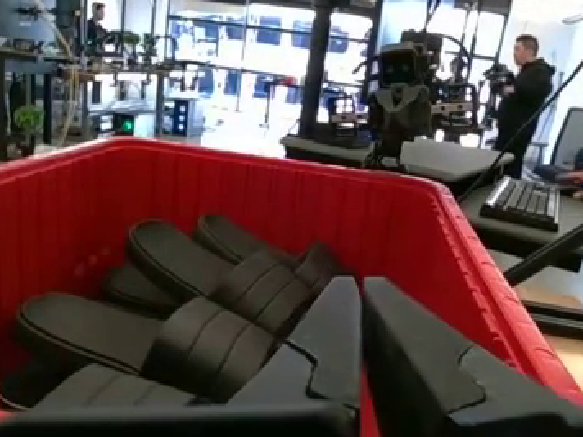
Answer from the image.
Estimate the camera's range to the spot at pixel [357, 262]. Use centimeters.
68 centimeters or so.

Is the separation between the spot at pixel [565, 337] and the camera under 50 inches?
Yes.

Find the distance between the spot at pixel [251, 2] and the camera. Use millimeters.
Depth: 5453 millimeters.

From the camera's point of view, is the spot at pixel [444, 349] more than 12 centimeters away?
No.

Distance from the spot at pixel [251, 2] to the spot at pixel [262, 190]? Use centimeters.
Around 527 centimeters, point to point.

